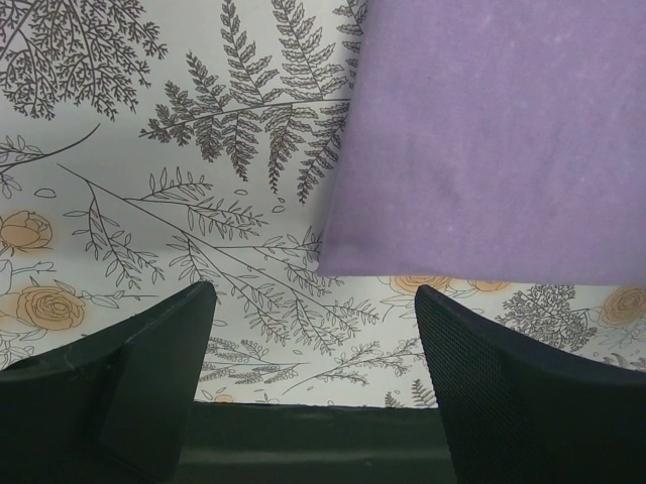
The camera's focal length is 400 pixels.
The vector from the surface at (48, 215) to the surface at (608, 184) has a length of 235 mm.
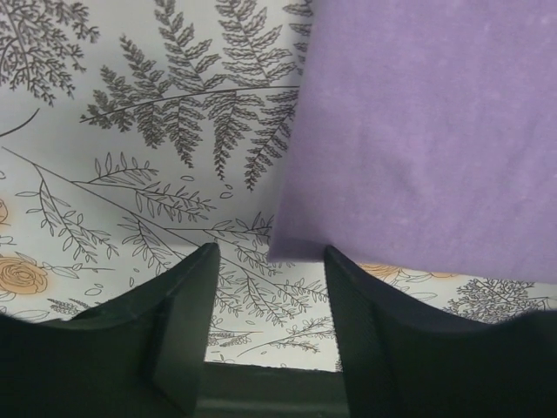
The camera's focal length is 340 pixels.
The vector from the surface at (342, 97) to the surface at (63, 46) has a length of 90 mm.
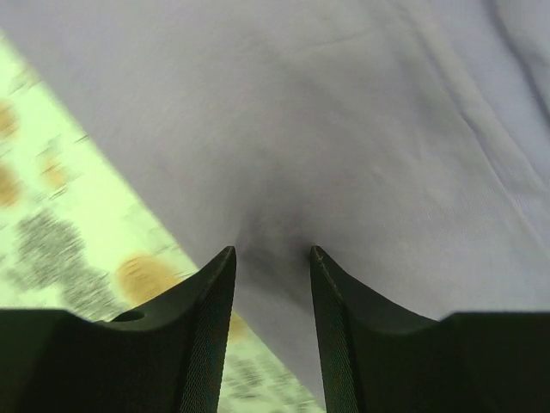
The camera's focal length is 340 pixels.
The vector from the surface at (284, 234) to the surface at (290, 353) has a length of 69 mm.
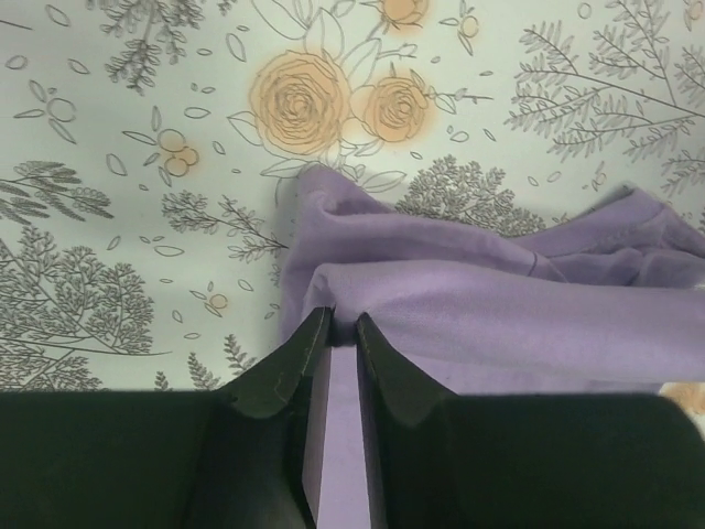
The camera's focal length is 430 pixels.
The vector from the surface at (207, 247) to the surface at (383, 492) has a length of 142 mm.
